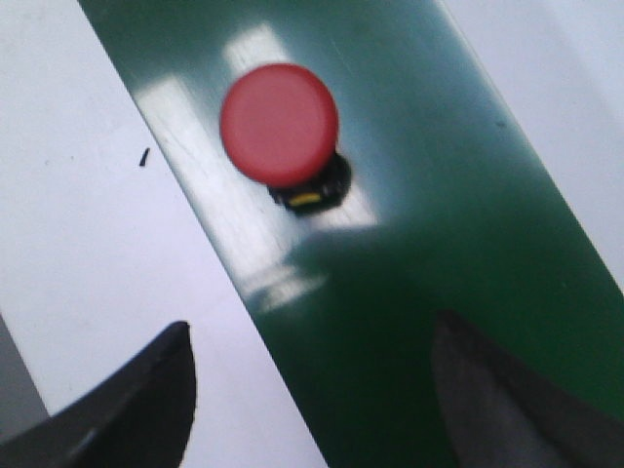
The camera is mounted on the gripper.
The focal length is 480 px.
[request] How wide do my fingers need to spread to hold the red button?
[reply] Approximately 36 mm.
